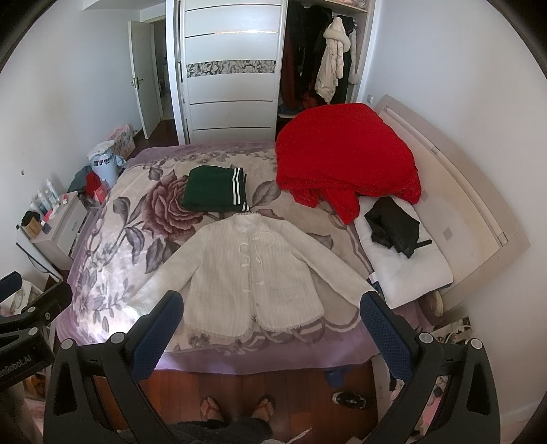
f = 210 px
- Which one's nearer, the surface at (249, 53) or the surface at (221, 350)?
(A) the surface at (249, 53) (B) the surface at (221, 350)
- B
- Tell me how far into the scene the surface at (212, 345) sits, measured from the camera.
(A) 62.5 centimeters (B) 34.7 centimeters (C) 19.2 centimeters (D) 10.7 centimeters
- A
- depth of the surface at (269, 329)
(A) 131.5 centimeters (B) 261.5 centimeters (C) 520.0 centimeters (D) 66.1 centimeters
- D
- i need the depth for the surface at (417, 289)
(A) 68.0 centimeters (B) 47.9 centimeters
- A
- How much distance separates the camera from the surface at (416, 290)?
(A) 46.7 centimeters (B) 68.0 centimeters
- B
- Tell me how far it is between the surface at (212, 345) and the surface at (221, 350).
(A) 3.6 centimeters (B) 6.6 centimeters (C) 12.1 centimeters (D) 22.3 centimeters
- A
